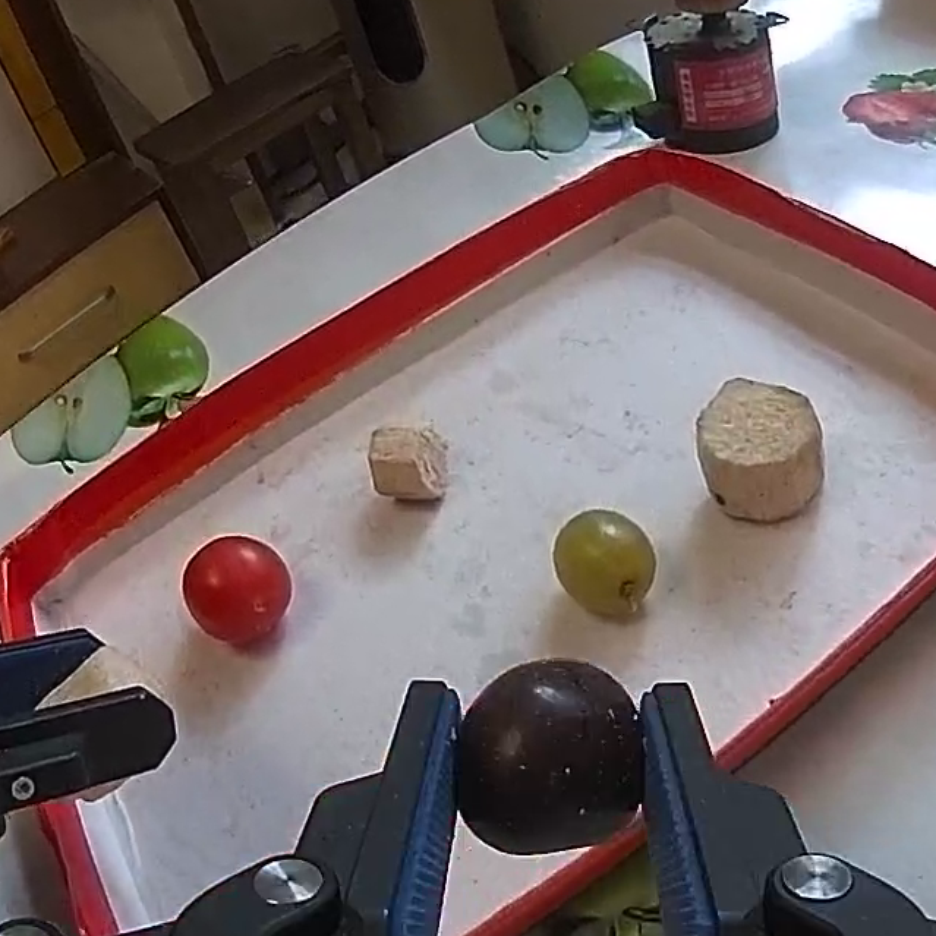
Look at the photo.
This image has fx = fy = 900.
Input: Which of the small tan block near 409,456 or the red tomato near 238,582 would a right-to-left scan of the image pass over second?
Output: The red tomato
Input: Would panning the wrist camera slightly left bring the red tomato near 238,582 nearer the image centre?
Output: Yes
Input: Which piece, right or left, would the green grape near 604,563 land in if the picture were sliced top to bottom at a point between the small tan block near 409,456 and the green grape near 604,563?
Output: Right
